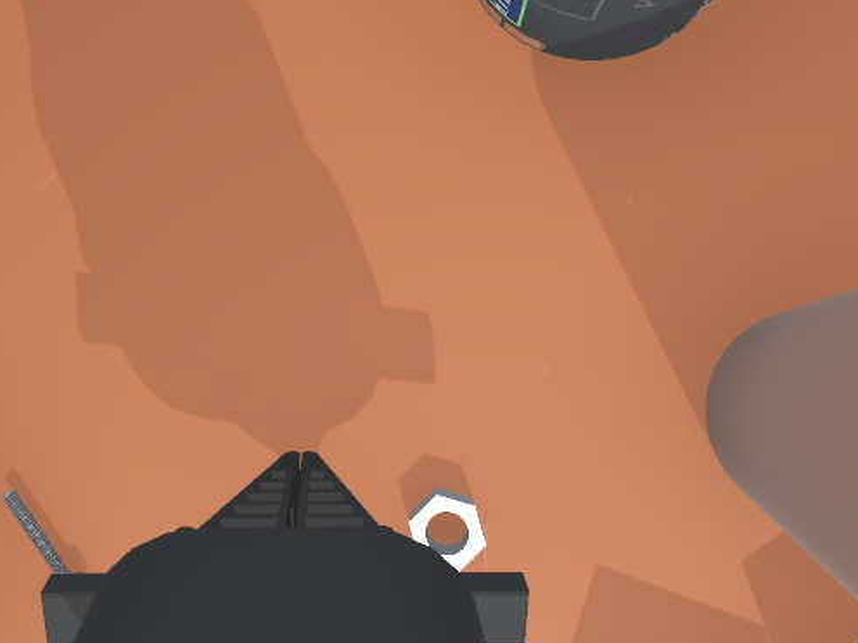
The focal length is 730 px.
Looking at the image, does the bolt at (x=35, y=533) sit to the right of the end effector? nope
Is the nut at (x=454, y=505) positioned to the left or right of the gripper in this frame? right
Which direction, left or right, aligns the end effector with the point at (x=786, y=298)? right
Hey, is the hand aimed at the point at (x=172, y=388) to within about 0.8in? nope
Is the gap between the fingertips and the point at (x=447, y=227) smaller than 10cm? yep
